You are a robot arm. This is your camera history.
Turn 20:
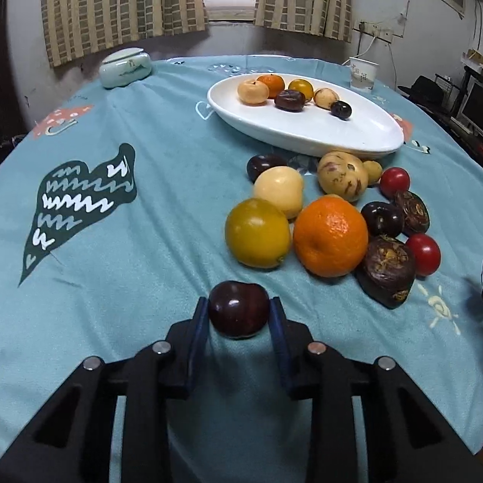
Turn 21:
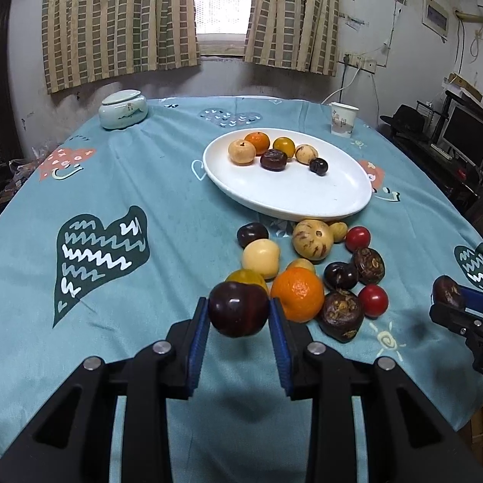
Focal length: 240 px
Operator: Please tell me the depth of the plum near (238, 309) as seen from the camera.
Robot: 10.8 cm
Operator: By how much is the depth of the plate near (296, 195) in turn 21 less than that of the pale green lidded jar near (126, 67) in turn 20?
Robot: 6.7 cm
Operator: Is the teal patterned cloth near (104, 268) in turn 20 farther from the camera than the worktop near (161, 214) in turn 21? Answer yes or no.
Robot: no
